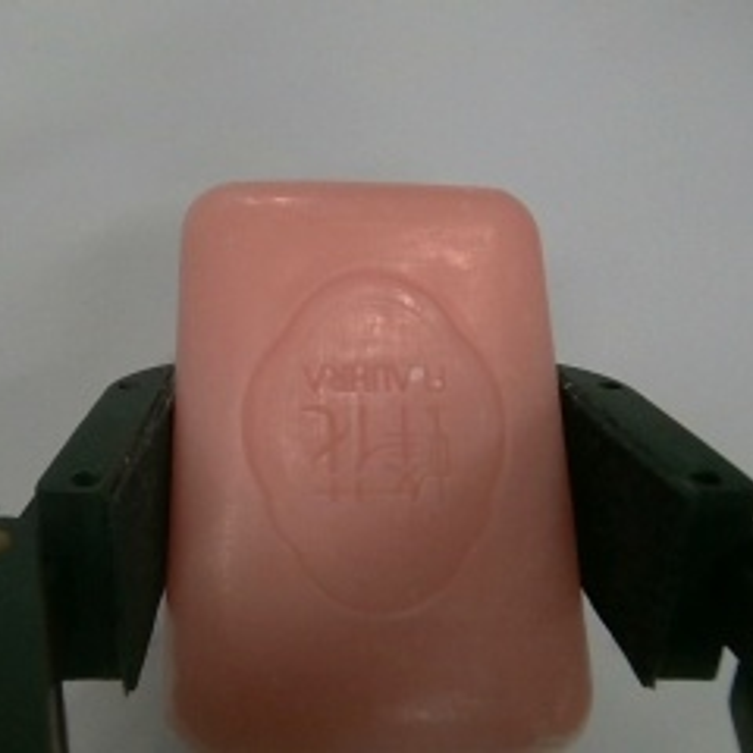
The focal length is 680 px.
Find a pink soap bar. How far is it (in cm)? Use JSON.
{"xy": [378, 625], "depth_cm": 7.3}
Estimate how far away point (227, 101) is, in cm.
15.5
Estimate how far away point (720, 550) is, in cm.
6.6
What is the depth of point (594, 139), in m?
0.160
